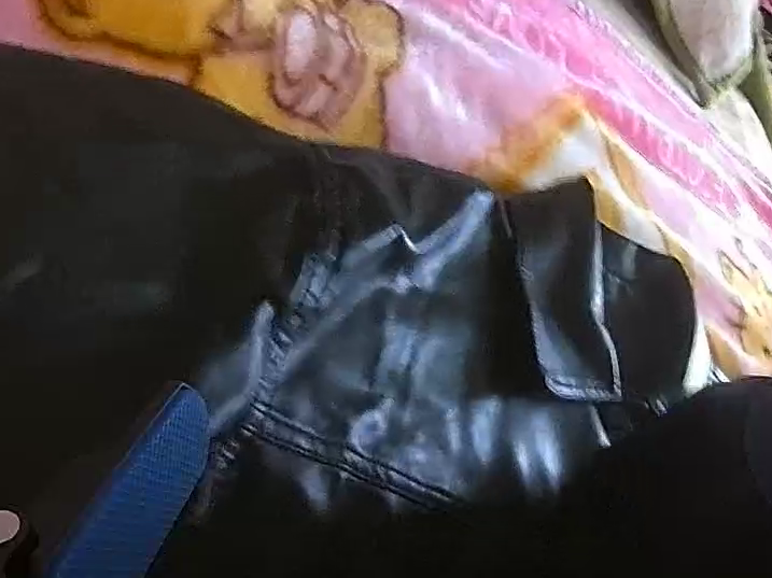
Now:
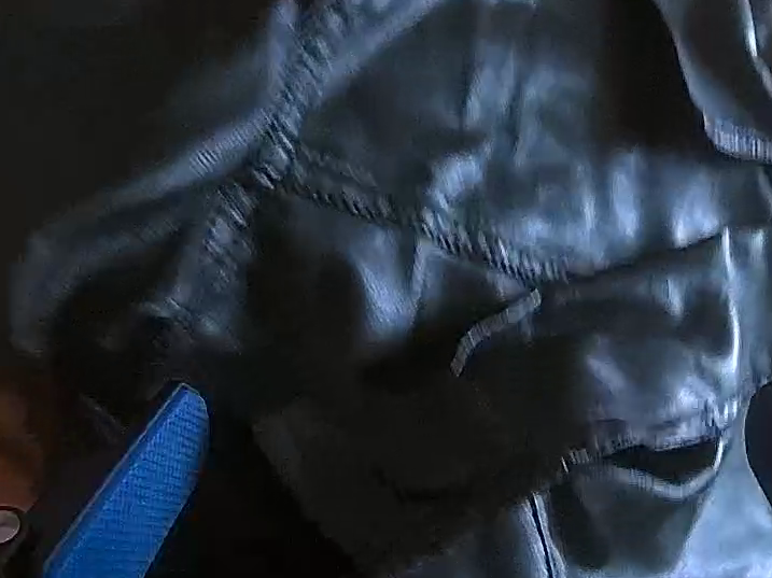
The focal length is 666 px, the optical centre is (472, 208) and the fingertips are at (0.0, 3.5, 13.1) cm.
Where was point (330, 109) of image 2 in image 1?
[289, 381]
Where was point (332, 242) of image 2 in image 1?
[287, 472]
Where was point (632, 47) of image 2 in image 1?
[502, 315]
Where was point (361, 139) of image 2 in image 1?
[307, 402]
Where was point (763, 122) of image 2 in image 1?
[599, 371]
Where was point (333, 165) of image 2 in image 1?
[290, 420]
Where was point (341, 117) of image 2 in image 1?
[296, 387]
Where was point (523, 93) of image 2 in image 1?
[416, 360]
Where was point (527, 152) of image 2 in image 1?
[414, 404]
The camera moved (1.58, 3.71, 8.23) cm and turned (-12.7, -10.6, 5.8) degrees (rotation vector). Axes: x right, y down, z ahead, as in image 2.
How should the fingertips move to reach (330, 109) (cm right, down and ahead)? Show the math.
In image 1: (289, 381)
Lens distortion: too large to triangulate
Depth by eye ≈ 15.4 cm
Right of the camera ≈ -3.4 cm
Down from the camera ≈ -2.4 cm
Offset = (right, down, depth) − fingertips = (-3.4, -2.4, 15.4) − (0.0, 3.5, 13.1) = (-3.4, -5.9, 2.3) cm
Between the fingers? no
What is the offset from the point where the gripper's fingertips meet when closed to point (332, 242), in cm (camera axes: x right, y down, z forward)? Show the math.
In image 1: (287, 472)
Lens distortion: too large to triangulate
Depth by eye ≈ 14.5 cm
Right of the camera = (x − centre x) × depth / focal length = (332 − 472) × 14.5 / 666 = -3.0 cm
Down from the camera = (y − centre y) × depth / focal length = (242 − 208) × 14.5 / 666 = 0.7 cm
Offset = (right, down, depth) − fingertips = (-3.0, 0.7, 14.5) − (0.0, 3.5, 13.1) = (-3.0, -2.8, 1.4) cm
Between the fingers? no
